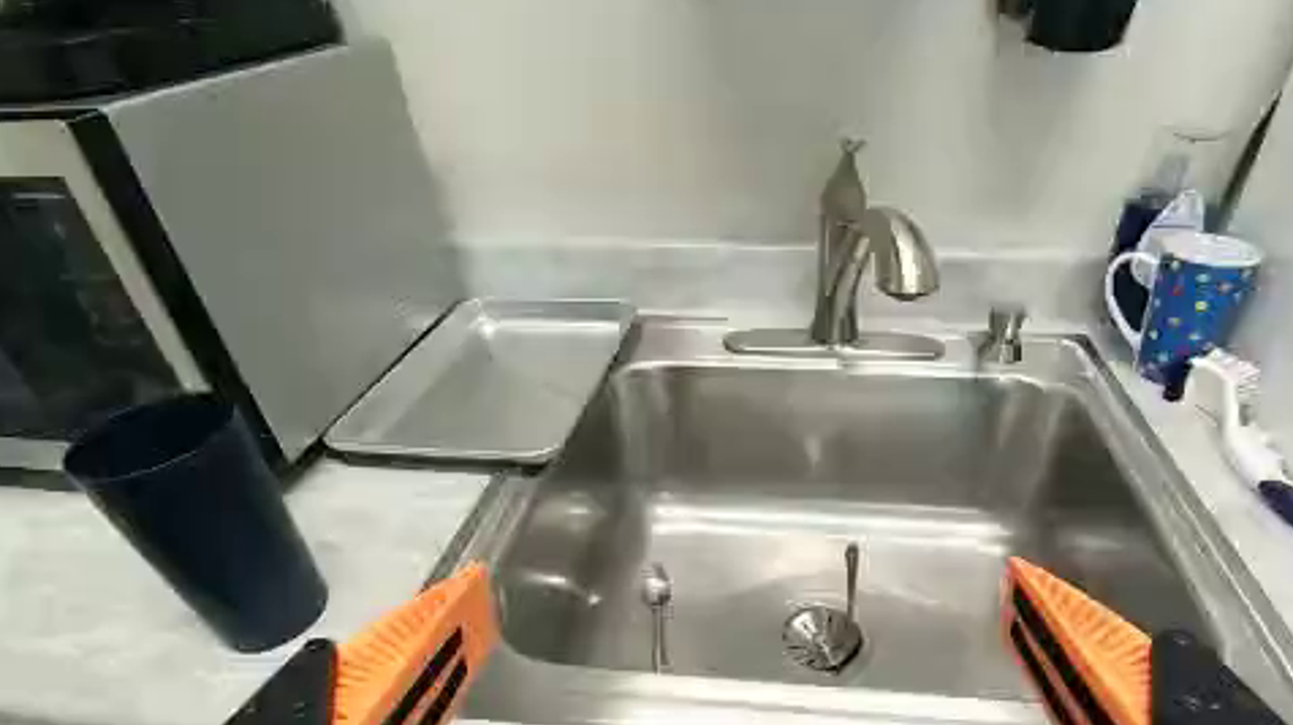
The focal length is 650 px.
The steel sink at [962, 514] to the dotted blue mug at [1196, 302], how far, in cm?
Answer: 33.7 centimetres
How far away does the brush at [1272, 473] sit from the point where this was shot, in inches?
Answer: 22.8 inches
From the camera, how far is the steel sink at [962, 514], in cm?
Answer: 80.8 centimetres
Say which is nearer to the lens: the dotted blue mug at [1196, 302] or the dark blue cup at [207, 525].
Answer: The dark blue cup
